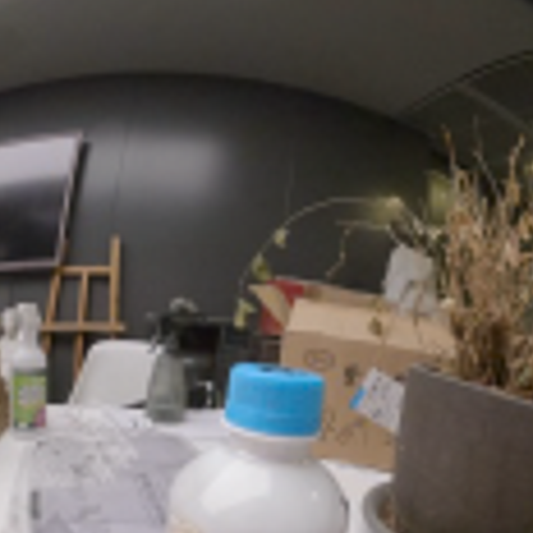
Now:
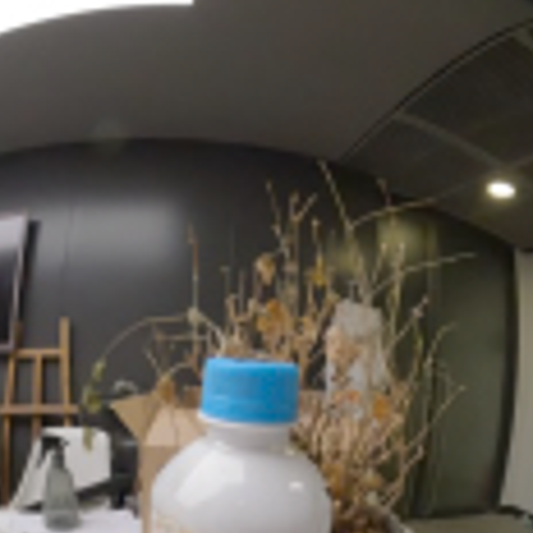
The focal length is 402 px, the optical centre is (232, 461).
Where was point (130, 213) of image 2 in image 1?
[188, 142]
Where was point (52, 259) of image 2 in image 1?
[104, 182]
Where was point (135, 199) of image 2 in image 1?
[194, 130]
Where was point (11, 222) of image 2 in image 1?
[61, 145]
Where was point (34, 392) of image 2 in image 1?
[79, 310]
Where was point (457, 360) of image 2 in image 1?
hidden
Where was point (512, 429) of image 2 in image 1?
out of view
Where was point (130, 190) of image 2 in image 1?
[189, 121]
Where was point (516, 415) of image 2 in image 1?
out of view
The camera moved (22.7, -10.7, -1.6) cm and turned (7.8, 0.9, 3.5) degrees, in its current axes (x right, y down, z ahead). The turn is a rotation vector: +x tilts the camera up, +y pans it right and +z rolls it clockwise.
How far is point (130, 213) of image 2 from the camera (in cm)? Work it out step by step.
Same point in image 1: (188, 142)
Lens distortion: too large to triangulate
Depth by eye ≈ 209.5 cm
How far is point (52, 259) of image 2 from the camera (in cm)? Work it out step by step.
Same point in image 1: (104, 182)
Lens distortion: too large to triangulate
Depth by eye ≈ 207.1 cm
